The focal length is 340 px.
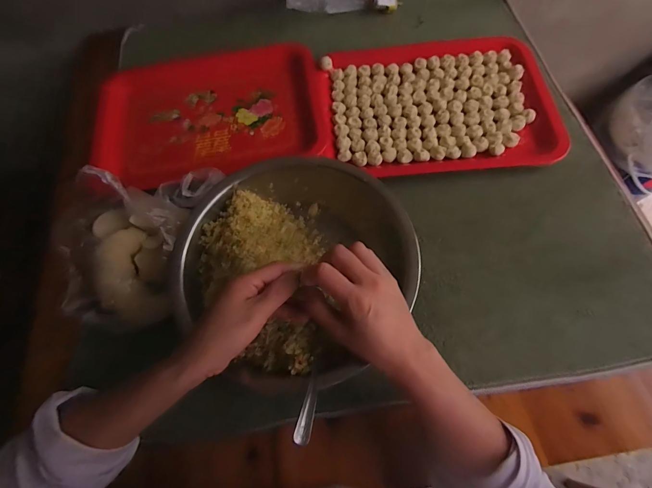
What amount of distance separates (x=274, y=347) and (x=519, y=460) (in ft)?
0.818

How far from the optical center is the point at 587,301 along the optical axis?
0.427 meters

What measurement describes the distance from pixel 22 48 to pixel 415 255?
0.929 metres

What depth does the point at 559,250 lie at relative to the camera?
0.457 metres

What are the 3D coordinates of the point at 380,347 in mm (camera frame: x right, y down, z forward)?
(48, 91, 304)

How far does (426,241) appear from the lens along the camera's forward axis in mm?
473

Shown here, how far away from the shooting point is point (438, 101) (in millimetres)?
554

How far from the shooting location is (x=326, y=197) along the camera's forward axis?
0.486 metres

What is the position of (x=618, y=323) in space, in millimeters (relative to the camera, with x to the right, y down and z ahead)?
(353, 96, 413)

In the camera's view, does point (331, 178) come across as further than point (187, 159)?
No

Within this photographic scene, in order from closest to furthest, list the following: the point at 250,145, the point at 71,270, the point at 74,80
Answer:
the point at 71,270, the point at 250,145, the point at 74,80

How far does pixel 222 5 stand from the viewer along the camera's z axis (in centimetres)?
64.6

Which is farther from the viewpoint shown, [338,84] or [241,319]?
[338,84]

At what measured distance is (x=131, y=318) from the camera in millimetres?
415

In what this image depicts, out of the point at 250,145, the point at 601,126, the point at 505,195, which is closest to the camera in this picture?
the point at 505,195

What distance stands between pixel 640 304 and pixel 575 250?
92 mm

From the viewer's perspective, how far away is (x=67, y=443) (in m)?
0.281

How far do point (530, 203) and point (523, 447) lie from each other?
316mm

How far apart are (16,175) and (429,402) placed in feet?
3.604

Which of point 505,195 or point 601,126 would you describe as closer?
point 505,195

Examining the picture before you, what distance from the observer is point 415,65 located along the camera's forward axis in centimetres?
59.2

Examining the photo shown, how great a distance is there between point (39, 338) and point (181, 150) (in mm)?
329

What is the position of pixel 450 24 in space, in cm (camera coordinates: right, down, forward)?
(23.5, -41.6, 65.0)
